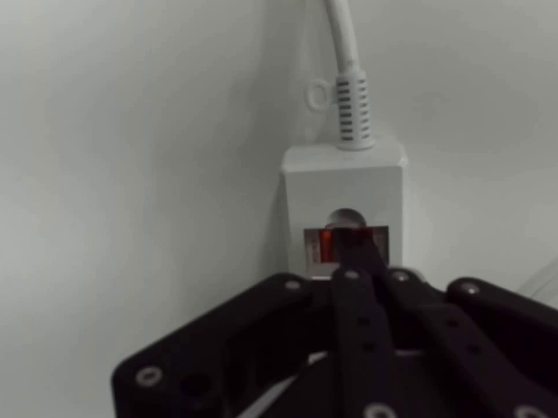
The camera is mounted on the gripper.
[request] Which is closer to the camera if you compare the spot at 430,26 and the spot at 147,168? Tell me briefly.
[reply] Should be the spot at 430,26.
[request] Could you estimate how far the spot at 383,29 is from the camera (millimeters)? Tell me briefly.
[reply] 175 millimeters from the camera.
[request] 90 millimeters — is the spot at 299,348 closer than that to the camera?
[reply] No.
